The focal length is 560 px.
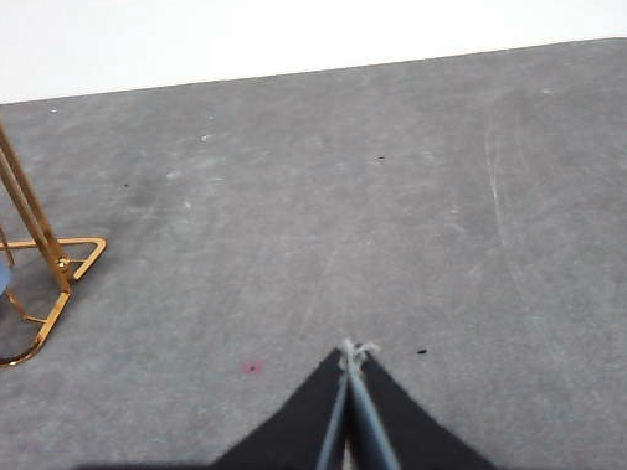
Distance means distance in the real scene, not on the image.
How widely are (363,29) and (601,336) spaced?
543 millimetres

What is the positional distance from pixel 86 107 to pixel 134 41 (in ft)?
0.331

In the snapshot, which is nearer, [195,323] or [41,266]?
[195,323]

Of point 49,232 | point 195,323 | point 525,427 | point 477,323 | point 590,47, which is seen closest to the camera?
point 525,427

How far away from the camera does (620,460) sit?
22.0 centimetres

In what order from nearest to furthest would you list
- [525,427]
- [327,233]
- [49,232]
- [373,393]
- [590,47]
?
[373,393]
[525,427]
[49,232]
[327,233]
[590,47]

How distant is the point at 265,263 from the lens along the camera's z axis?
1.226ft

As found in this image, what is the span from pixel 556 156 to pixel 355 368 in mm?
399

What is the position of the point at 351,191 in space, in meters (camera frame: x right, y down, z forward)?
(0.031, -0.035, 0.445)

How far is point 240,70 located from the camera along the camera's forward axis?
73.8cm

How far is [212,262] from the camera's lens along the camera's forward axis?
383mm

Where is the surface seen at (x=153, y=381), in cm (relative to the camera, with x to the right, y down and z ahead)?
(-8.2, 7.6, 29.5)

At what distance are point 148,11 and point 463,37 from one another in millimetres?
391

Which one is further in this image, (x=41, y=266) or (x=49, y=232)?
(x=41, y=266)

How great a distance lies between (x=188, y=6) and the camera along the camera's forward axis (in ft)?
2.279

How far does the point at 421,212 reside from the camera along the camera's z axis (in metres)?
0.404

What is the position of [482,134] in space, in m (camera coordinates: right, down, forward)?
(0.155, -0.092, 0.507)

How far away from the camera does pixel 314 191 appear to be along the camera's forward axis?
1.483 ft

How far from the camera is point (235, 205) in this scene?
447mm

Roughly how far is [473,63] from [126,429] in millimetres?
591

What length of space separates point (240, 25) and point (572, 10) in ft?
1.380

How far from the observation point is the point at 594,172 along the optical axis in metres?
0.421

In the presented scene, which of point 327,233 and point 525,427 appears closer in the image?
point 525,427
